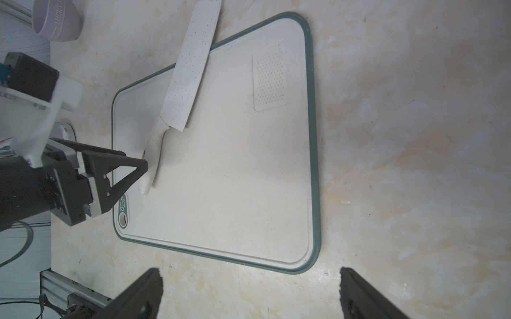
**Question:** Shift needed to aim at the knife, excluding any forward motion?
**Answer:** 9.6cm to the left / 10.2cm up.

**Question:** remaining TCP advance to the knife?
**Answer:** 25.4cm.

